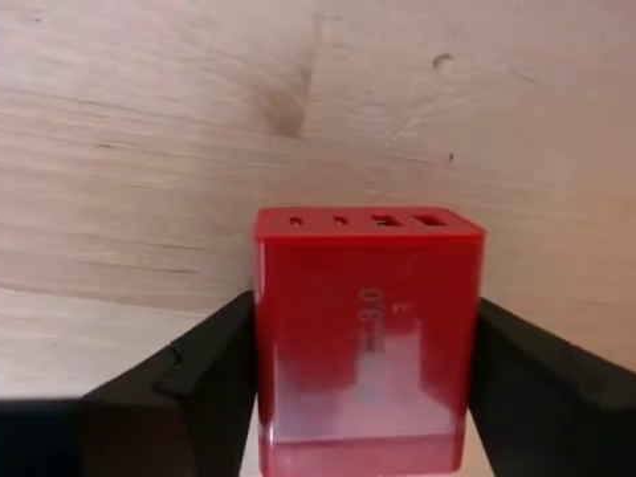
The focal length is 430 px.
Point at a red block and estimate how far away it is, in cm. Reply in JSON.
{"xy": [370, 337], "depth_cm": 8.1}
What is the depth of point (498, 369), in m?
0.08
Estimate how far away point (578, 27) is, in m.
0.09
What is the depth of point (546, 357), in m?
0.07
